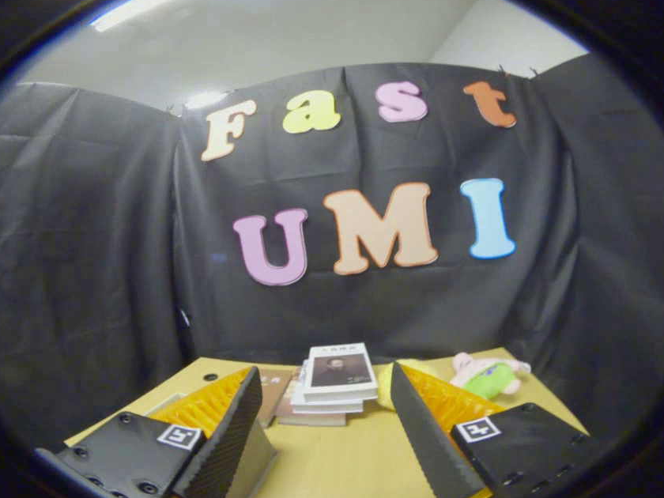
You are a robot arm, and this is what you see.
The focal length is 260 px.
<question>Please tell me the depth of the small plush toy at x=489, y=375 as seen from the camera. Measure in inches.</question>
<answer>Around 17 inches.</answer>
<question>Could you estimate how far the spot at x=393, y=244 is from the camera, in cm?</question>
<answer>Looks like 88 centimetres.</answer>
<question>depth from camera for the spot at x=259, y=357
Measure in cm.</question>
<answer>Estimated at 99 centimetres.</answer>
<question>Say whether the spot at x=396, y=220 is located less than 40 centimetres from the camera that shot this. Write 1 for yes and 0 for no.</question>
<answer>0</answer>
